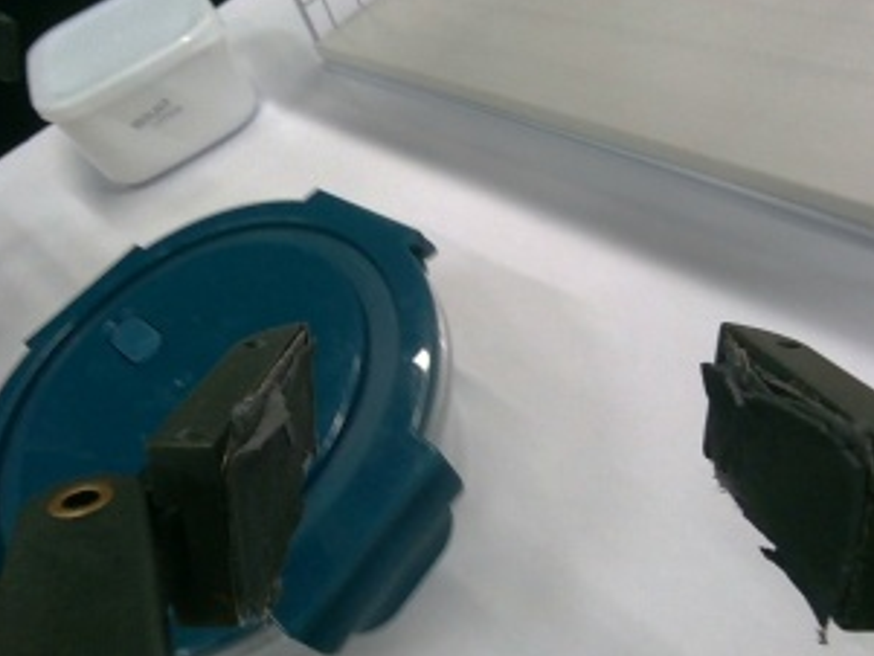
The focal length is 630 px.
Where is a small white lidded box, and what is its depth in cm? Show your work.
Position in the image: (146, 74)
Opposite edges: (61, 129), (225, 31)
Apparent size = √((225 - 61)² + (129 - 31)²) = 191 px
Physical size ≈ 10.4 cm
Depth = focal length · physical size / apparent size = 630 · 10.4 / 191 = 34.3 cm
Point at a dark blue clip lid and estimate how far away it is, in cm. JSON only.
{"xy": [79, 402], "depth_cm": 18.6}
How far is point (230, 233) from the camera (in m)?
0.216
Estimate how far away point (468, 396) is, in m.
0.236
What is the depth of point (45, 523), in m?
0.062
